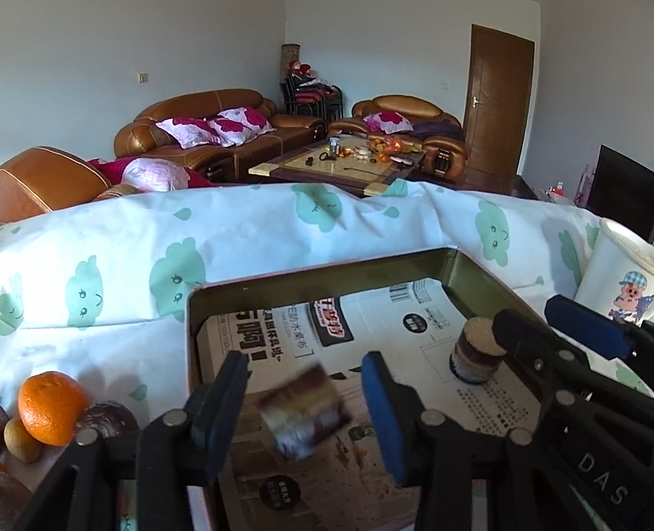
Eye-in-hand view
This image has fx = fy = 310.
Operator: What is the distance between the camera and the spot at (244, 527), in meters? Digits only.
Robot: 0.096
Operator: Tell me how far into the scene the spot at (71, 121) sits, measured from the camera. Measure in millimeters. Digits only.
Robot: 1498
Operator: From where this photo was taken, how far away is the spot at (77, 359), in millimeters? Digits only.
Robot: 156
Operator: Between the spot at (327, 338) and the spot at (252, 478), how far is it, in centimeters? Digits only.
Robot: 10.3
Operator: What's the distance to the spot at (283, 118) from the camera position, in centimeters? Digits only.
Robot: 319.4
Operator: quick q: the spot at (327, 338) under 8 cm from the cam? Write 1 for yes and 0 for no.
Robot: 0
